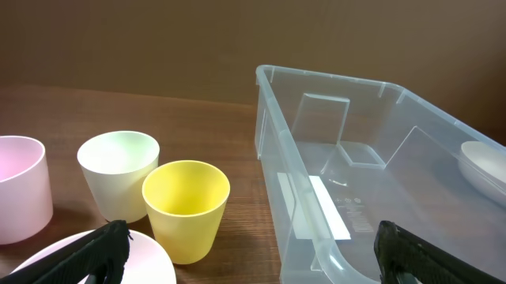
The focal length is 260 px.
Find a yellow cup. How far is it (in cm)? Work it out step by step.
Position in the image: (186, 185)
Opposite edges: (178, 161), (204, 256)
Size in the image = sqrt((204 - 178)^2 + (256 - 161)^2) = 98 px
True size ≈ 9.4 cm
Distance = focal length * true size / size in the image = 260 * 9.4 / 98 = 24.9 cm
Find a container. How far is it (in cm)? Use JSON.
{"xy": [359, 145], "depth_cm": 51.9}
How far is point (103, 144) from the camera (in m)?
0.276
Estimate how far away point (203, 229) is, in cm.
21.5
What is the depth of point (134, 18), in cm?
49.5
